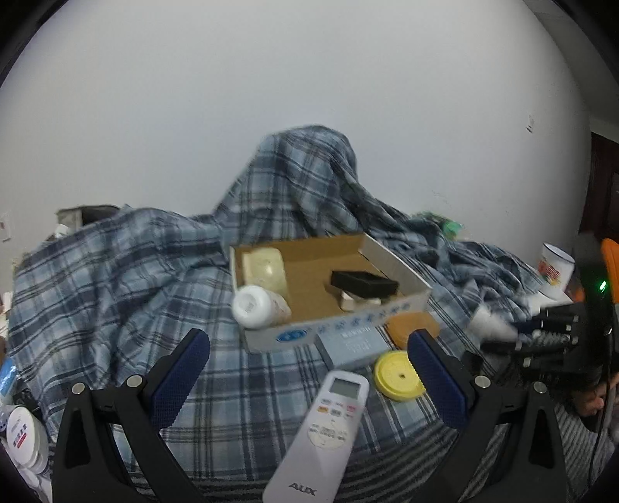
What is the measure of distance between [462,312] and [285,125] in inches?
18.84

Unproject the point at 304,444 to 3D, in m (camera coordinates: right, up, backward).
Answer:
(-0.003, -0.124, -0.126)

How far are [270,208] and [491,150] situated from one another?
853 mm

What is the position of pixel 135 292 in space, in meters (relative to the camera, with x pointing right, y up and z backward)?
(-0.226, -0.040, -0.247)

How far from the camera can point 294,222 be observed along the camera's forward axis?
39.3 centimetres

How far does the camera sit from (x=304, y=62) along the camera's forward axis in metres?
0.38

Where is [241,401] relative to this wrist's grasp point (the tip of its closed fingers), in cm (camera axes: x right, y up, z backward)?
(-6.0, -9.2, -5.1)

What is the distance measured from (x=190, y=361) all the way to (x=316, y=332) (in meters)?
0.17

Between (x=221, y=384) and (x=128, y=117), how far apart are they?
53.0 cm

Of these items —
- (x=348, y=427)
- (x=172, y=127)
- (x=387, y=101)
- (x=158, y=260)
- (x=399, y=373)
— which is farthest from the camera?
(x=387, y=101)

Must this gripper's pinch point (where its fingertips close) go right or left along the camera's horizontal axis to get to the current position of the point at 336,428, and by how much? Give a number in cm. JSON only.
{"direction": "right", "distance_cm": 2.0}

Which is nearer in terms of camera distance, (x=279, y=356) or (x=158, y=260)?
(x=279, y=356)

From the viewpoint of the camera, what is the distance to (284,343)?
23.6 cm

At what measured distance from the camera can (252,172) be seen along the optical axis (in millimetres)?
323

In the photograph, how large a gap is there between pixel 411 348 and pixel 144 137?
0.56 m

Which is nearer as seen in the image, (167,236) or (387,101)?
(167,236)

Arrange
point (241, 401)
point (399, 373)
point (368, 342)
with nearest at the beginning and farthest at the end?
point (241, 401)
point (399, 373)
point (368, 342)

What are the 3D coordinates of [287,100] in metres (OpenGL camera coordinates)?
(-0.045, 0.338, -0.417)

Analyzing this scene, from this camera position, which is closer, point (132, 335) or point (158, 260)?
point (132, 335)

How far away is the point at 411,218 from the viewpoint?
44.1cm

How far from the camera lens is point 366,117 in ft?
1.57

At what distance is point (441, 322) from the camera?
28.1 cm

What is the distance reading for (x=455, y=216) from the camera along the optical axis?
2.316ft

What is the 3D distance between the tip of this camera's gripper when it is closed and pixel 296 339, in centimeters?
11.8

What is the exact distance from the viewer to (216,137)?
16.23 inches

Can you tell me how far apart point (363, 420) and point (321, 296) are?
0.607 feet

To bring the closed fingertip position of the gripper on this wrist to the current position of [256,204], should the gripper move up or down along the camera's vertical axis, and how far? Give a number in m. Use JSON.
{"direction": "up", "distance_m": 0.120}
